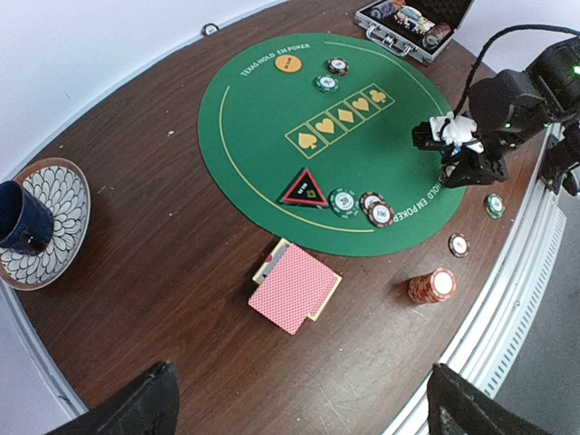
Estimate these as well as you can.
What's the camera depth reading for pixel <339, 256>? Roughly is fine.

Depth: 40 centimeters.

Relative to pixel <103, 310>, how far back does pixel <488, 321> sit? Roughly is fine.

By about 6 centimeters.

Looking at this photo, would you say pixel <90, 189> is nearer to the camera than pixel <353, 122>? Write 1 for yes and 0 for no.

1

